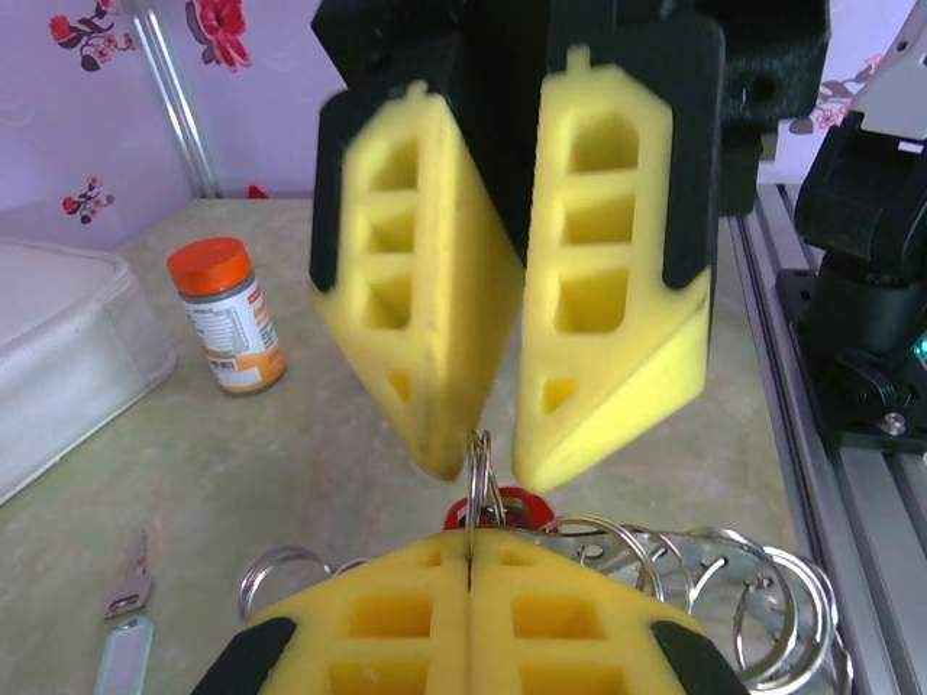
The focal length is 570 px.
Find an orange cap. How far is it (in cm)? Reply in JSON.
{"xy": [207, 267], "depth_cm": 37.3}
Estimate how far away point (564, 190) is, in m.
0.086
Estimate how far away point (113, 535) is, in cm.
33.5
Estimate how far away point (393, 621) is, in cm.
7.2
